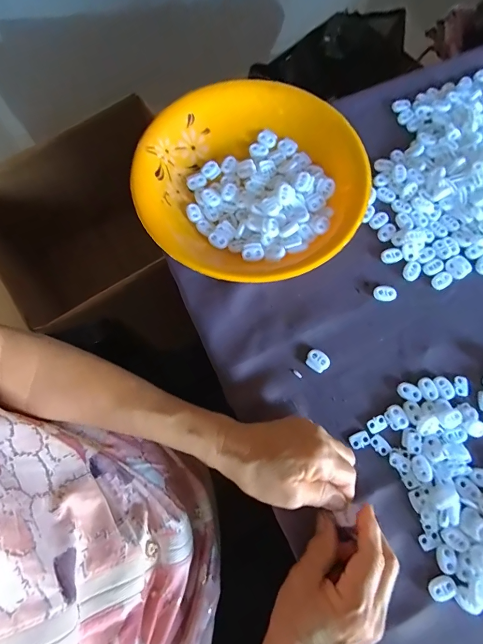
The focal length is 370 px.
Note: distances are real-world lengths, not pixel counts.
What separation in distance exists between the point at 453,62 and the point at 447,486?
52.3 centimetres

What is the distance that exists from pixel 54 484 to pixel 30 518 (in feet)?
0.117

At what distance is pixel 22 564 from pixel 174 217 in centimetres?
31.5

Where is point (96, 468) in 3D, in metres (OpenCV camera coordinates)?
(-0.116, 0.117, 0.290)

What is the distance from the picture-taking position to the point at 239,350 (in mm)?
363

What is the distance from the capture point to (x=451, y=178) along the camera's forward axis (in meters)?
0.412

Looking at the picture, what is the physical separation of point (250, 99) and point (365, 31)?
0.452m

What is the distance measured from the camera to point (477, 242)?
0.399m

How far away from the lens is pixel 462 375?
14.19 inches

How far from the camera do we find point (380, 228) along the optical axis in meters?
0.407

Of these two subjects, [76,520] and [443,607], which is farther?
[443,607]

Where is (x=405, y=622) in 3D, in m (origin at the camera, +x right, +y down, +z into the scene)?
(0.135, 0.247, 0.300)

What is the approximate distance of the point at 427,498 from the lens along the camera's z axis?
32.4 cm

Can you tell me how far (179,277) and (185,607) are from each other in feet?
0.982

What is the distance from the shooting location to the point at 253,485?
279 mm

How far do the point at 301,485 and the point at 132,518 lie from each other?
5.27 inches

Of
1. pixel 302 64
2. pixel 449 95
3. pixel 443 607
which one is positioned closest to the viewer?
pixel 443 607

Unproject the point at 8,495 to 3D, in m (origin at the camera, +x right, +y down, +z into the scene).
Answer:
(-0.132, 0.098, 0.204)

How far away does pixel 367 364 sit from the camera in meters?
0.363

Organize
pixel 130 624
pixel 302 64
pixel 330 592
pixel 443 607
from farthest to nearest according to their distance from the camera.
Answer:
1. pixel 302 64
2. pixel 443 607
3. pixel 330 592
4. pixel 130 624

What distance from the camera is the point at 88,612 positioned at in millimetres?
227

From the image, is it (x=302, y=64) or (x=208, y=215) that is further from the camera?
(x=302, y=64)

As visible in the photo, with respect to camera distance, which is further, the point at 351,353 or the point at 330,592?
the point at 351,353
